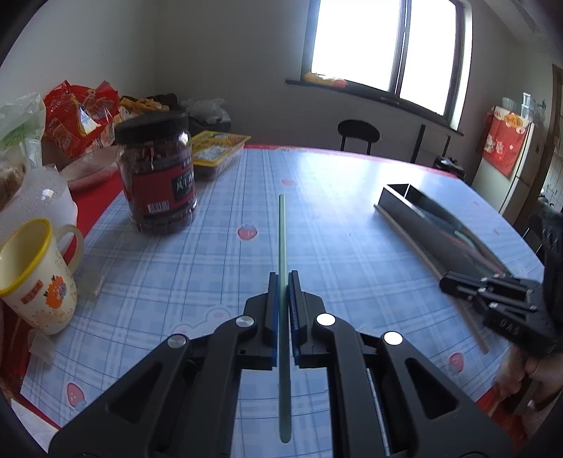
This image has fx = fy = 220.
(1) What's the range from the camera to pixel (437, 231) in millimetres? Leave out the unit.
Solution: 251
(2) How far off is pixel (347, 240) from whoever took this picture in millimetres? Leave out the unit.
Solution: 276
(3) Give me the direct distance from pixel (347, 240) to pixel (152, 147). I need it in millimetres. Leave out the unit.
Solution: 260
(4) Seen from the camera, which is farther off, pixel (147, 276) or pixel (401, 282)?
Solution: pixel (401, 282)
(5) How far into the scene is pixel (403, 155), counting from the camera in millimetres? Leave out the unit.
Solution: 1374
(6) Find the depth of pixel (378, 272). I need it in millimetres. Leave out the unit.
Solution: 234
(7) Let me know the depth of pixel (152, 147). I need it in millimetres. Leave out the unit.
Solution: 187
